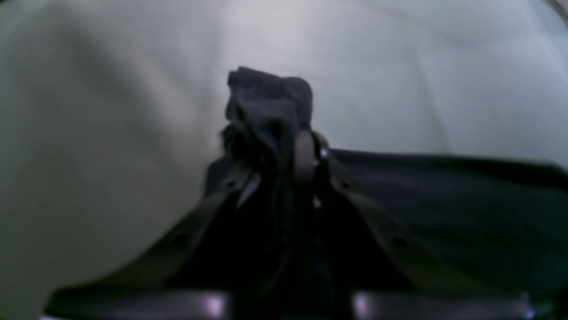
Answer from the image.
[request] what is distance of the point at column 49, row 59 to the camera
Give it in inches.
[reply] 9.5
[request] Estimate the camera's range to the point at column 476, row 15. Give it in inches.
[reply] 13.7
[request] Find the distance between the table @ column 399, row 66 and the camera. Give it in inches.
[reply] 11.1
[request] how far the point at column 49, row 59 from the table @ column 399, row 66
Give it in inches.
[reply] 14.9
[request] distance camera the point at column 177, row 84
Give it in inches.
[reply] 9.5
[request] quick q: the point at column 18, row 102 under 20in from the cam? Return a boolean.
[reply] True
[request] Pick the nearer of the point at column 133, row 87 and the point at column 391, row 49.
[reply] point at column 133, row 87
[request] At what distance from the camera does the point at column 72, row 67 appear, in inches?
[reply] 9.5
